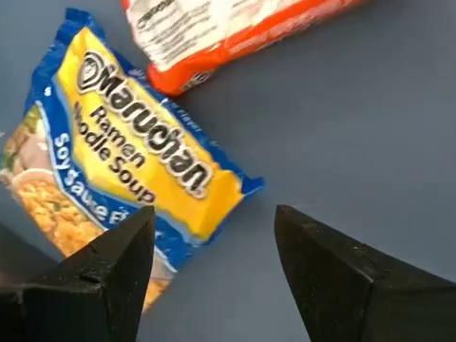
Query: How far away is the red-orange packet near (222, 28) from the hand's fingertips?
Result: About 7.6 cm.
